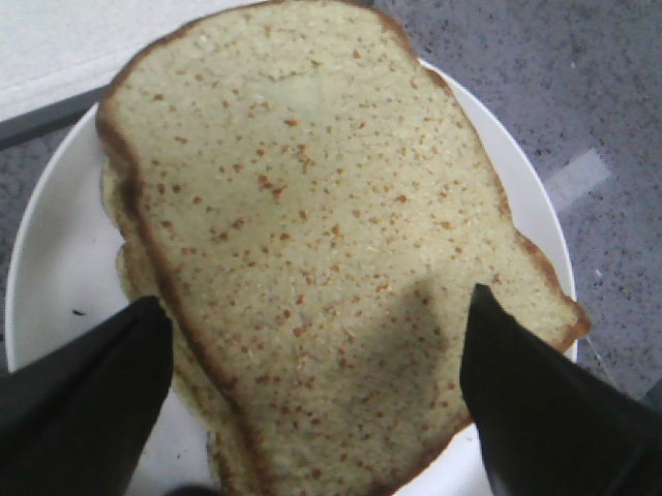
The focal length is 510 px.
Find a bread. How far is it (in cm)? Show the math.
Position in the image: (308, 206)
Edges: (181, 28), (437, 455)
Span in pixels = sqrt((437 - 181)^2 + (455 - 28)^2) = 498 px
Physical span ≈ 14.3 cm
Depth = focal length * physical span / span in pixels = 510 * 14.3 / 498 = 14.6 cm
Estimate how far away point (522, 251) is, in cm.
16.6
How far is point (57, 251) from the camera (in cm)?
14.6
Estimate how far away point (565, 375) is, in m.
0.08
